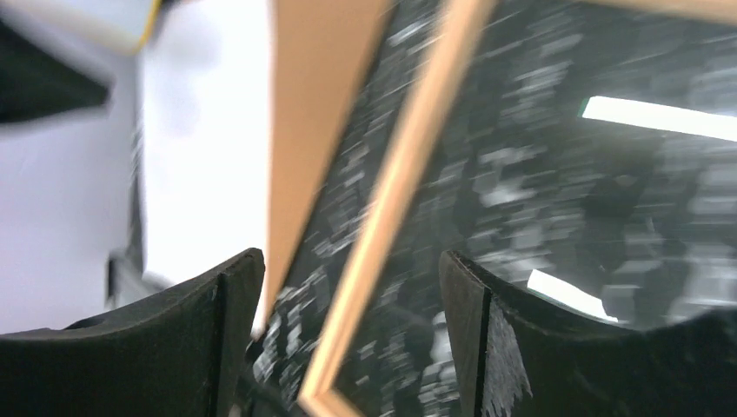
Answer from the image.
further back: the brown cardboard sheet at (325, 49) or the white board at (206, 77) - The white board.
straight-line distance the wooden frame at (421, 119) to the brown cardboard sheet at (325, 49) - 124 mm.
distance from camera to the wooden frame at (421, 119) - 307 mm.
